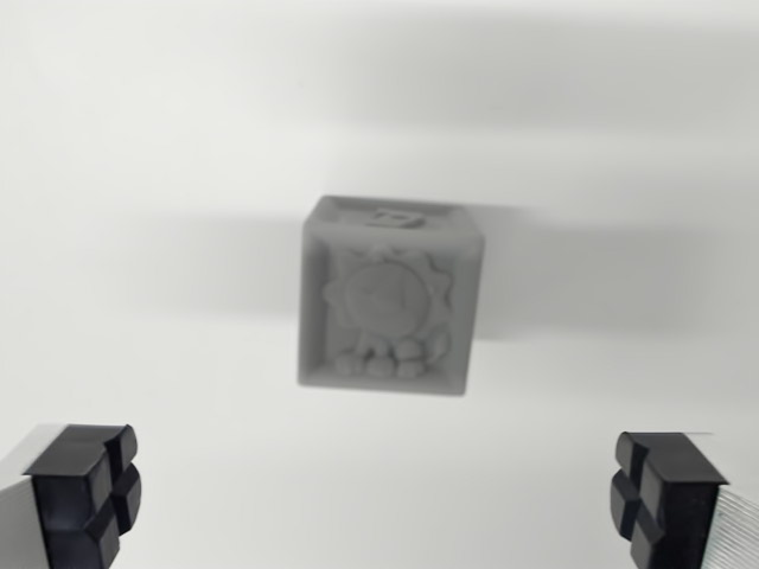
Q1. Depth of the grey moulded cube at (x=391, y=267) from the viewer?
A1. 18.1 cm.

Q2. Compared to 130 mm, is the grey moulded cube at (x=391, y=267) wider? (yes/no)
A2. No.

